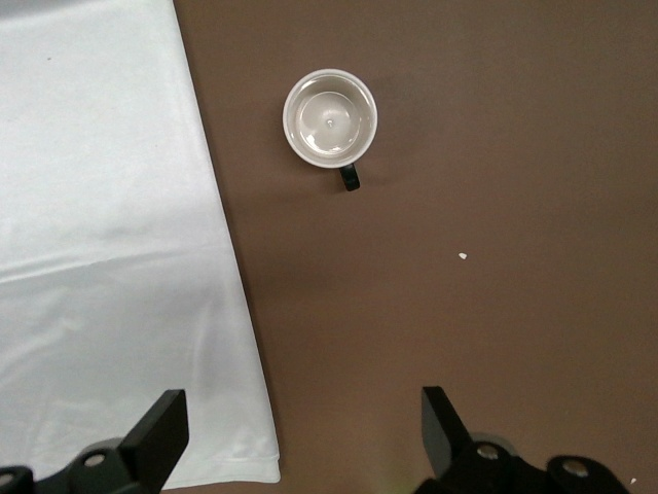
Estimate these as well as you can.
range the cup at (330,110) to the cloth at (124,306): 37.6 cm.
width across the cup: 10.1 cm.
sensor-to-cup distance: 47.1 cm.
